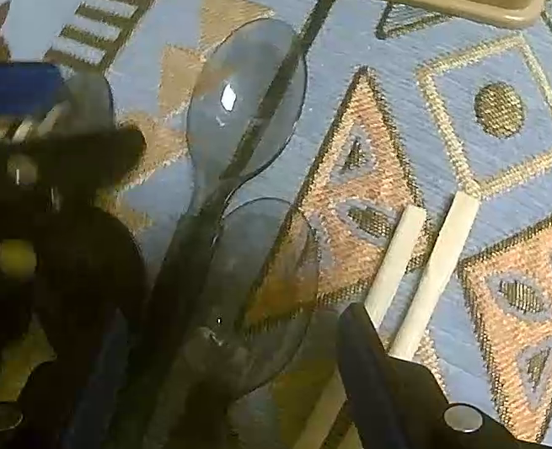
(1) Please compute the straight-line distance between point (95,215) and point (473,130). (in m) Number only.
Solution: 0.114
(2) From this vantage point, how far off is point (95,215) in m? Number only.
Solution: 0.139
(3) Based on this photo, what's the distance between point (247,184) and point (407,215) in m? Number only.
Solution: 0.047
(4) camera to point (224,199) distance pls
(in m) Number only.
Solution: 0.150
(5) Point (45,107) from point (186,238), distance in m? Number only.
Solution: 0.067
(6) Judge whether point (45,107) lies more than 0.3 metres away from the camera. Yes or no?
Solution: no
